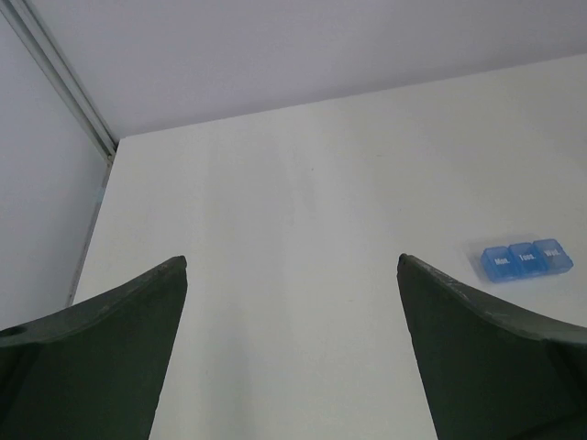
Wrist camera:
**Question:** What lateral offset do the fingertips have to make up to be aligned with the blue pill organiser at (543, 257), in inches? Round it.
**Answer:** Roughly 11 inches to the right.

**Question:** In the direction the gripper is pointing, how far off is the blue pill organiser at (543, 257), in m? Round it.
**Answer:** 0.14 meters.

